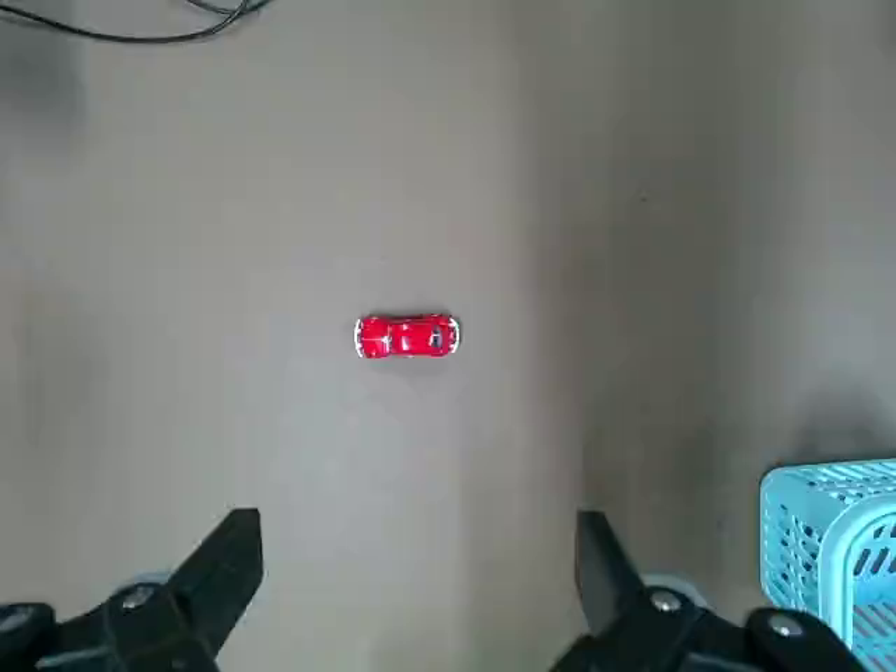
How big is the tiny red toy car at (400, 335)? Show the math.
Real size ≈ 11.9 cm
Edge pixels: (354, 337), (459, 334)
Apparent size = √((459 − 354)² + (337 − 334)²) = 105 px
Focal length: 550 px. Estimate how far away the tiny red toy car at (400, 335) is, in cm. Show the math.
Depth = focal length × real size / apparent size = 550 × 11.9 / 105 = 62.3 cm
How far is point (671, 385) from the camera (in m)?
0.637
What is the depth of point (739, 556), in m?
0.662
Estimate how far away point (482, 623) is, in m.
0.675
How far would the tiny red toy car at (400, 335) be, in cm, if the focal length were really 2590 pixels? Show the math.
Depth = focal length × real size / apparent size = 2590 × 11.9 / 105 = 293.5 cm
